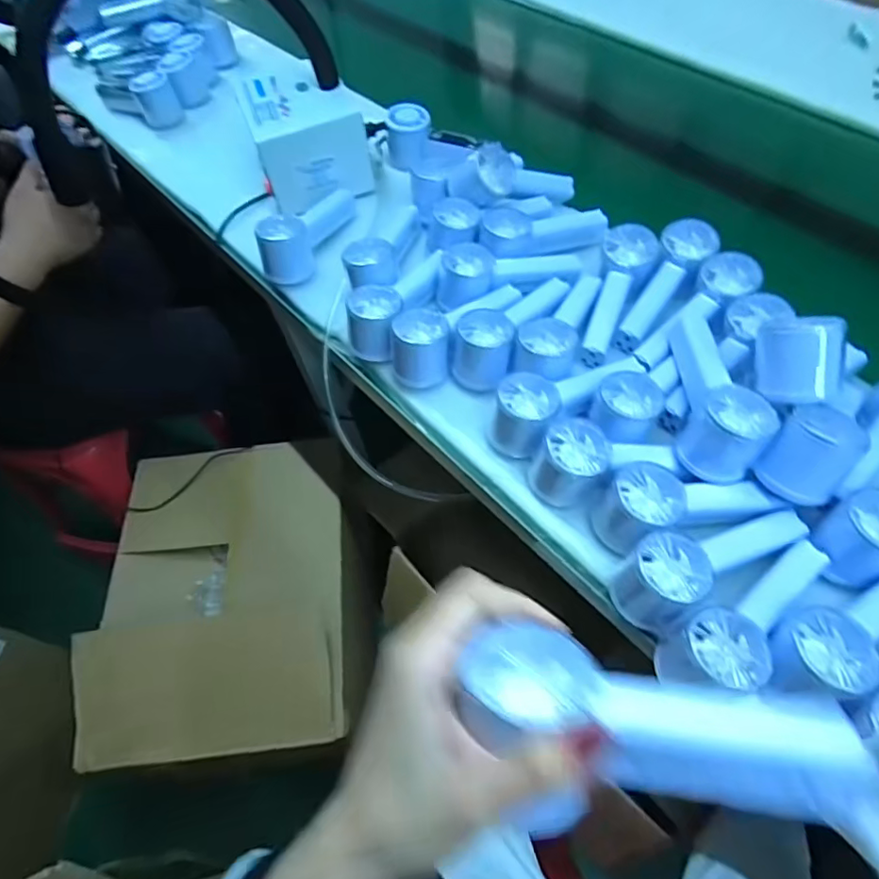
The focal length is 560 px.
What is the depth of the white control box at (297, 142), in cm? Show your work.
Edge pixels: (257, 72), (304, 213)
Actual size ≈ 18.6 cm
Size in the image = sqrt((304 - 257)^2 + (213 - 72)^2) = 149 px
Distance from the camera = focal length * actual size / size in the image = 560 * 18.6 / 149 = 69.9 cm
